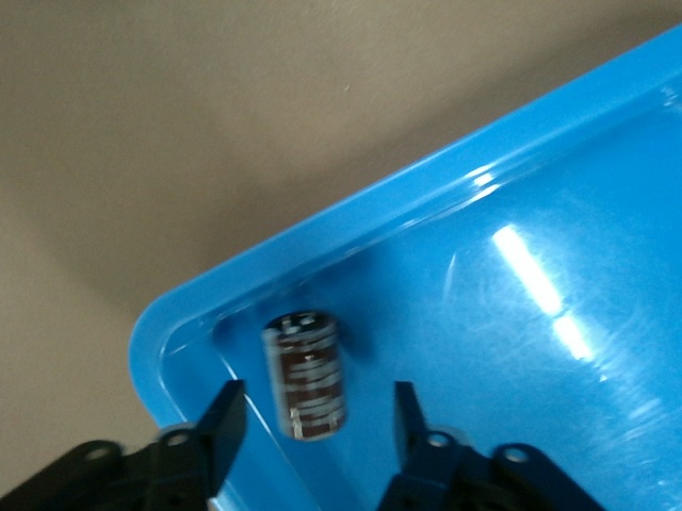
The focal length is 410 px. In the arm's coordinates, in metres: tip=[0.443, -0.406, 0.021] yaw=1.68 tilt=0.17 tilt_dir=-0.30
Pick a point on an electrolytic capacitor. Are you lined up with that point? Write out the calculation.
Electrolytic capacitor: pixel (299, 340)
Where the gripper would land: (318, 415)
Error right in the image ~ -0.007 m
Error up in the image ~ 0.032 m
Image right, in the arm's axes = (cos(yaw), sin(yaw)) = (cos(1.68), sin(1.68)) = (-0.109, 0.994)
Image up, in the arm's axes = (-sin(yaw), cos(yaw)) = (-0.994, -0.109)
Move = error right * image right + error up * image up = -0.007 * (-0.109, 0.994) + 0.032 * (-0.994, -0.109) = (-0.031, -0.010) m
Target = tip + move = (0.443, -0.406) + (-0.031, -0.010) = (0.412, -0.416) m
Length of the move = sqrt((-0.031)**2 + (-0.010)**2) = 0.033 m
Lined up (within 0.02 m)? 0.033 >= 0.02, so no
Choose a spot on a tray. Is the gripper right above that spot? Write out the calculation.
Tray: pixel (503, 276)
Where the gripper would land: (318, 415)
Error right in the image ~ 0.075 m
Error up in the image ~ 0.051 m
Image right, in the arm's axes = (cos(yaw), sin(yaw)) = (cos(1.68), sin(1.68)) = (-0.109, 0.994)
Image up, in the arm's axes = (-sin(yaw), cos(yaw)) = (-0.994, -0.109)
Move = error right * image right + error up * image up = 0.075 * (-0.109, 0.994) + 0.051 * (-0.994, -0.109) = (-0.059, 0.069) m
Target = tip + move = (0.443, -0.406) + (-0.059, 0.069) = (0.384, -0.337) m
Length of the move = sqrt((-0.059)**2 + 0.069**2) = 0.091 m
Lined up (within 0.02 m)? 0.091 >= 0.02, so no
